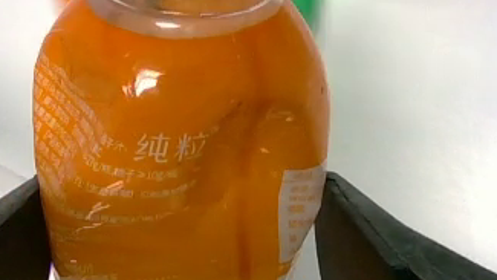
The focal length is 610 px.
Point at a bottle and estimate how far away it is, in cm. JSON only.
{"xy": [182, 87], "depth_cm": 9.9}
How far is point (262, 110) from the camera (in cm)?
10.6
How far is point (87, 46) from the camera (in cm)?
10.3
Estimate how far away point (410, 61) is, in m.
0.289
